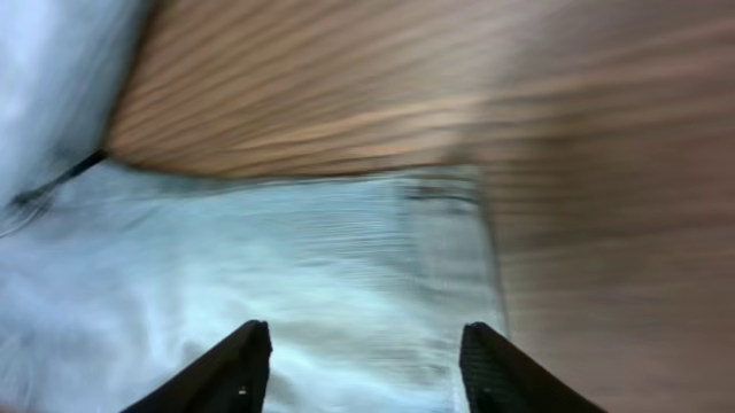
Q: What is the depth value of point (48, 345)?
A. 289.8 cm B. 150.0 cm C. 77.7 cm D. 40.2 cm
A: D. 40.2 cm
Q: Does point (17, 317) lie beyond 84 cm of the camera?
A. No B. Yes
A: A. No
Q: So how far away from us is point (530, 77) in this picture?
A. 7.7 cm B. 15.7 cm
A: B. 15.7 cm
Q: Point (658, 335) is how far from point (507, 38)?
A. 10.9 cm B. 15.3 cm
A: B. 15.3 cm
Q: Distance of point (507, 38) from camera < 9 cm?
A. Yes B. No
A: B. No
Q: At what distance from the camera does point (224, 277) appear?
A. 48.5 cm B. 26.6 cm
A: B. 26.6 cm
